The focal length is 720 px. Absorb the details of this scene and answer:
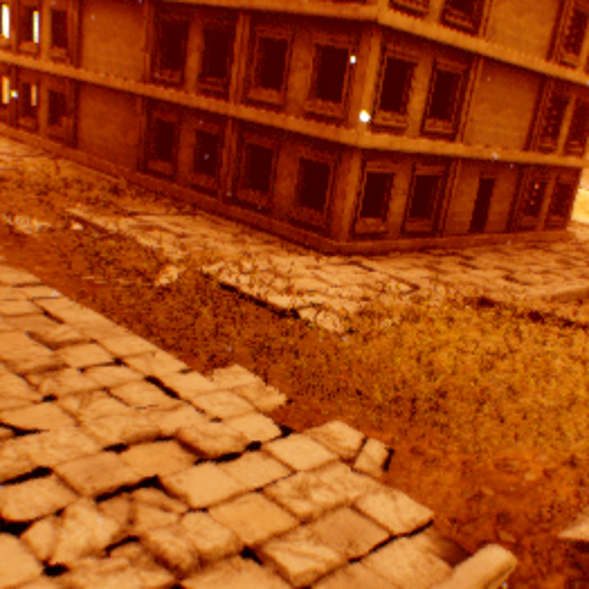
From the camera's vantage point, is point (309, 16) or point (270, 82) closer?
point (309, 16)

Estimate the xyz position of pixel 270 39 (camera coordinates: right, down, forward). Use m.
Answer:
(-0.61, -7.48, 22.00)

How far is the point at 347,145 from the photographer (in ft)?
65.1

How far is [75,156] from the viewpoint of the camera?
30.1 meters

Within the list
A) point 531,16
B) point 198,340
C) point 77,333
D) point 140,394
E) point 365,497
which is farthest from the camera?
point 531,16

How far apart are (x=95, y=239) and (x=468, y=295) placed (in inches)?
365

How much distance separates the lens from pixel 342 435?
1043 cm

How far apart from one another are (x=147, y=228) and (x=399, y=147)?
24.6 feet

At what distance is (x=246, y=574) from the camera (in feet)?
23.5

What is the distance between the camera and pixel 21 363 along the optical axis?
441 inches

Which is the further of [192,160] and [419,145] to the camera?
[192,160]

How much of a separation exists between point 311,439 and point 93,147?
22.7 m

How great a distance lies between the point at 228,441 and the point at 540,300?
12177 mm

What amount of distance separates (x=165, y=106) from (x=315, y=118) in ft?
24.1

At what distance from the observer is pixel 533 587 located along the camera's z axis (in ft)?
24.5

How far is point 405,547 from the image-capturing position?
7899 millimetres

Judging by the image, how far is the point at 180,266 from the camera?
17.2m

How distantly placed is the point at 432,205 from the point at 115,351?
14161 millimetres

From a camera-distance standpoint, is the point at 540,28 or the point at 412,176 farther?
the point at 540,28

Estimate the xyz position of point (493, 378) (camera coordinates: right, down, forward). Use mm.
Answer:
(3277, 1400, 11462)

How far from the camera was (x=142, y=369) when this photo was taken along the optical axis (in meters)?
11.7

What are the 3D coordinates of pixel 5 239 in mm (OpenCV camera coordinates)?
(-6768, -1235, 17820)

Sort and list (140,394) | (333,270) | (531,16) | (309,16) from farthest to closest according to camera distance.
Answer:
1. (531,16)
2. (309,16)
3. (333,270)
4. (140,394)
